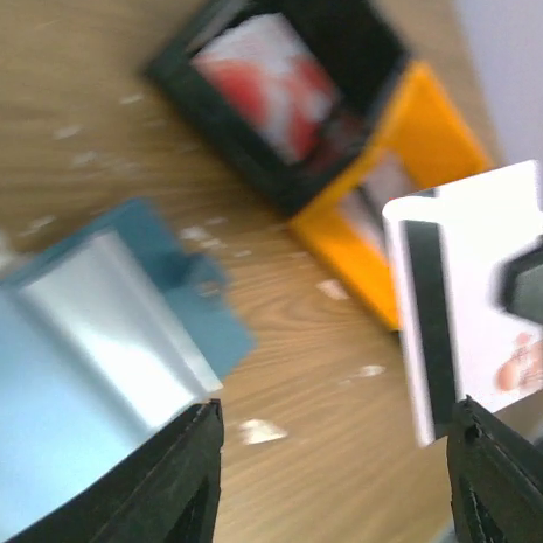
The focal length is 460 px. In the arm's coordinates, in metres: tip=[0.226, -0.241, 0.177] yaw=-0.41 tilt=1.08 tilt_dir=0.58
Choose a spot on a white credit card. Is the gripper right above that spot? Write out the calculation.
White credit card: pixel (453, 232)
Where the gripper would land: (82, 444)
Error right in the picture: about 0.047 m
Error up in the picture: about 0.059 m
Picture right, in the arm's axes = (cos(yaw), sin(yaw)) = (cos(-0.41), sin(-0.41)) = (0.917, -0.399)
Picture up, in the arm's axes = (-sin(yaw), cos(yaw)) = (0.399, 0.917)
Move = error right * picture right + error up * picture up = 0.047 * (0.917, -0.399) + 0.059 * (0.399, 0.917) = (0.067, 0.035) m
New position = tip + move = (0.226, -0.241) + (0.067, 0.035) = (0.293, -0.206) m
Length of the move = sqrt(0.067^2 + 0.035^2) = 0.076 m
Lined up (within 0.02 m)? 0.076 >= 0.02, so no
